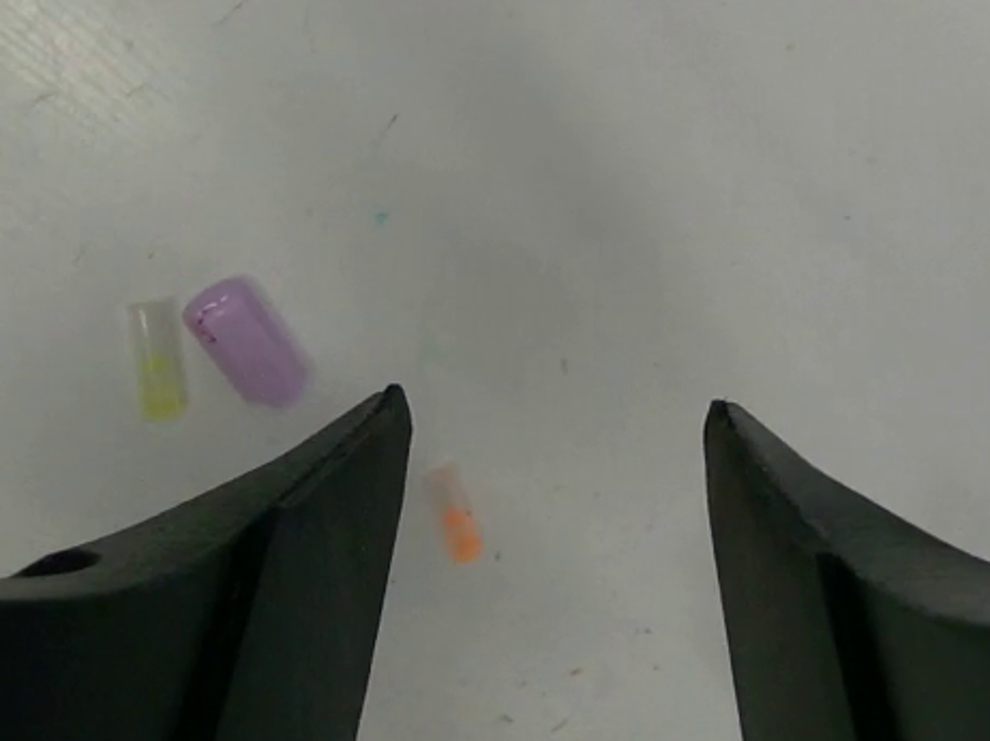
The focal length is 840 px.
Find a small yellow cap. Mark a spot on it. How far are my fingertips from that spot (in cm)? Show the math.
Where the fingertips would meet: pixel (557, 416), depth ≈ 14.9 cm
Small yellow cap: pixel (159, 358), depth ≈ 28.8 cm
Forward = object depth - fingertip depth = 28.8 - 14.9 = 13.9 cm
Right of the fingertips ≈ -14.3 cm
Down from the fingertips ≈ -0.3 cm
Straight-line distance = sqrt(forward^2 + right^2 + down^2) = sqrt(13.9^2 + (-14.3)^2 + (-0.3)^2) = 19.9 cm
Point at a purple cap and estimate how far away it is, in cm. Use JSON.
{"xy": [247, 339], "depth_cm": 30.1}
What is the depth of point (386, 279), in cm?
32.5
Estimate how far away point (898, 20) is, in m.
0.448
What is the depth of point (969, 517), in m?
0.542
